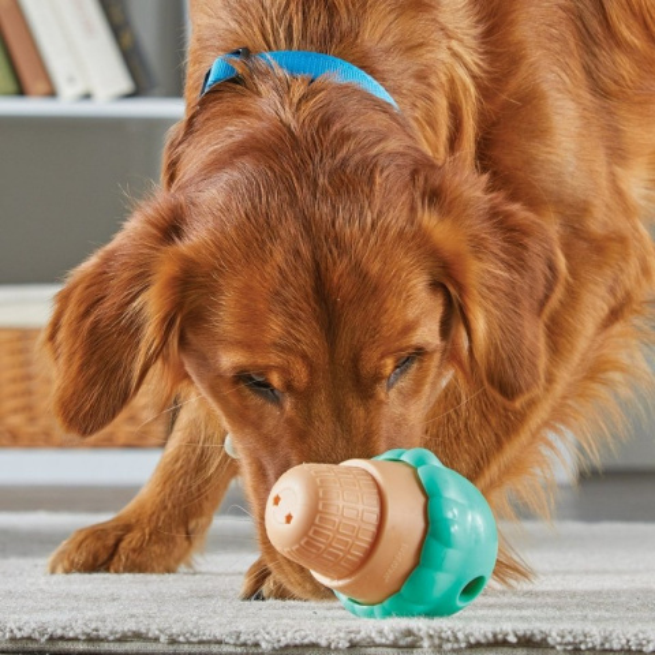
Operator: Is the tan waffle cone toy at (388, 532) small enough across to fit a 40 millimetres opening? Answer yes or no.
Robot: no
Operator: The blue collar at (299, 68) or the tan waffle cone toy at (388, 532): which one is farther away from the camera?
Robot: the blue collar
